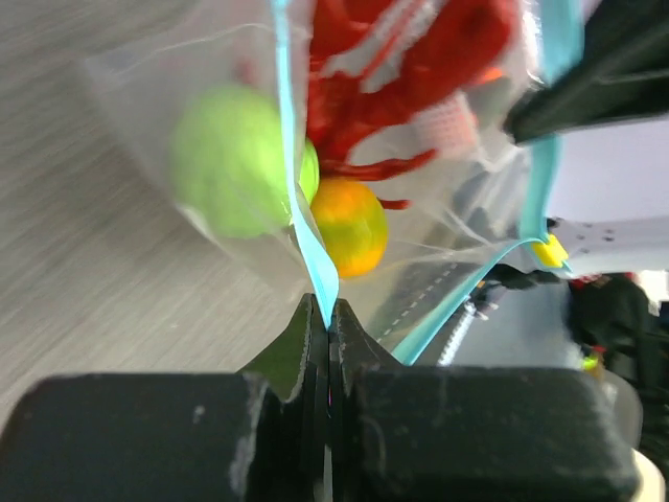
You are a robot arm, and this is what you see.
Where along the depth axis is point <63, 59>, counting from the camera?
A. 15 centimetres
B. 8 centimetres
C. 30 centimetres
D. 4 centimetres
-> C
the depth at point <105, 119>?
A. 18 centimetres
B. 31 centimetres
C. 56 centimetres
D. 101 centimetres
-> B
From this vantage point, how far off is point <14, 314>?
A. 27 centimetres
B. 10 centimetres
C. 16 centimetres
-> A
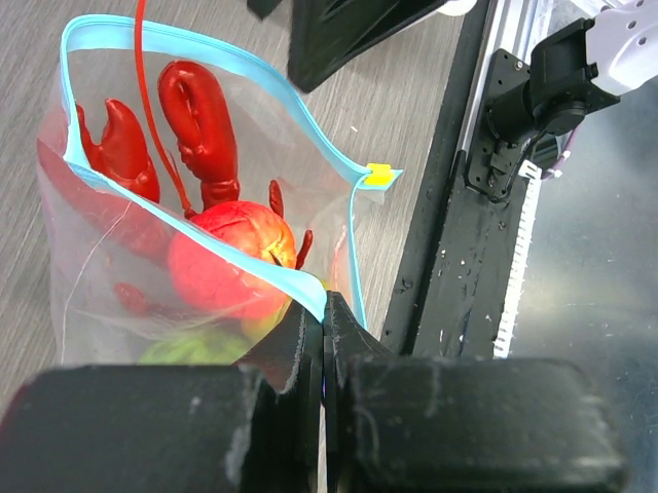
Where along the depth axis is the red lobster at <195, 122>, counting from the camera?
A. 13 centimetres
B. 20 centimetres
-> B
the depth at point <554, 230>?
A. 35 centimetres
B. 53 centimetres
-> B
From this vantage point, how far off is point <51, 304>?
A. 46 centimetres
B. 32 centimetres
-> B
